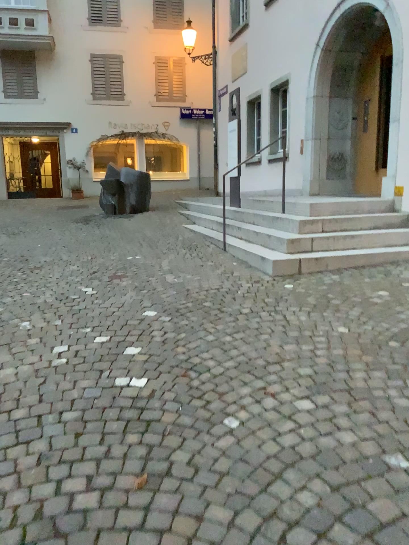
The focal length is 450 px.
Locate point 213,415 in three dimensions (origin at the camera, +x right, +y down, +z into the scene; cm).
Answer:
(5, 76, 230)

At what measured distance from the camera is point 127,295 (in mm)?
4234

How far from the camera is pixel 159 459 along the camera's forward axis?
77.6 inches

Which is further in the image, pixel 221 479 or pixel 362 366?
pixel 362 366

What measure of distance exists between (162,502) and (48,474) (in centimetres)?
51

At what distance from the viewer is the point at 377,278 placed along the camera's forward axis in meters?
4.53

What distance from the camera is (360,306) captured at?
378cm

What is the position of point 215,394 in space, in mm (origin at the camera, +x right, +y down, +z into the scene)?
(64, 705, 2496)

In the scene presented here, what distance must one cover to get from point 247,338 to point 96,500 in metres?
1.69

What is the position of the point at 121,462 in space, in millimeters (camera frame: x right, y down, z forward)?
(-357, 849, 1958)

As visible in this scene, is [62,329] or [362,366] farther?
[62,329]

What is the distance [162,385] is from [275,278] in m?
2.34

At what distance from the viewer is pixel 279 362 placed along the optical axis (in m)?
2.84

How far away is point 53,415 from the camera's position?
2295 millimetres

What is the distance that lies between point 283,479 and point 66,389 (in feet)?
4.33

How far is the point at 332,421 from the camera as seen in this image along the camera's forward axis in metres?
2.20

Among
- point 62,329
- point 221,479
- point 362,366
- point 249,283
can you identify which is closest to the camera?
point 221,479

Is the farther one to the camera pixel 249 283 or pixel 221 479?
pixel 249 283

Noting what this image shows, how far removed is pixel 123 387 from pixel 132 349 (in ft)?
1.74

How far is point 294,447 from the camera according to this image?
2.03m

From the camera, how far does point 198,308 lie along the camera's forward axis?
3.86 m

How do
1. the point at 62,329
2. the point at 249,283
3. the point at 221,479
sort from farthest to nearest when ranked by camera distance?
the point at 249,283, the point at 62,329, the point at 221,479

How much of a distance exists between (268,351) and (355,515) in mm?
1408
